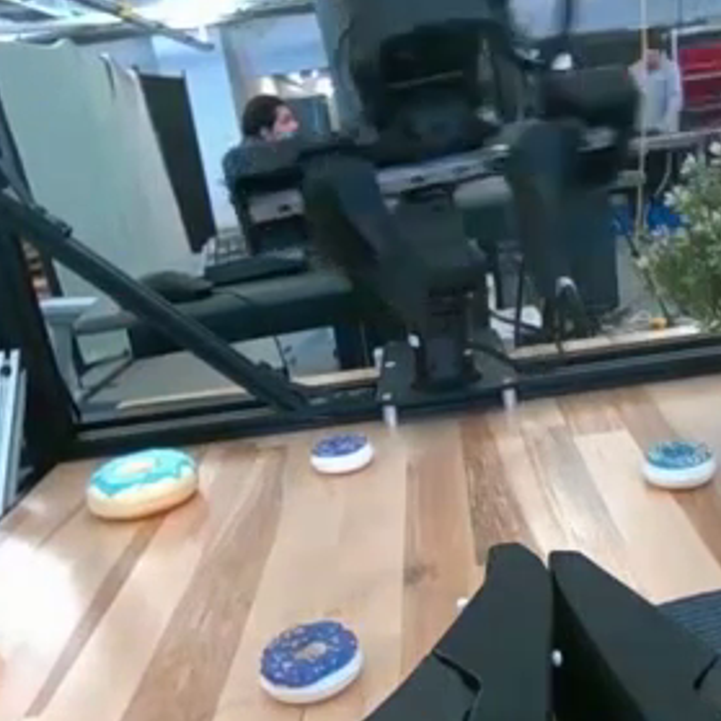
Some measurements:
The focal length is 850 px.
Please say which way the small white-iced donut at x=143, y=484 must be moved horizontally for it to be centred in this photo.
Right
Would you say the small white-iced donut is wider than 20 centimeters?
No
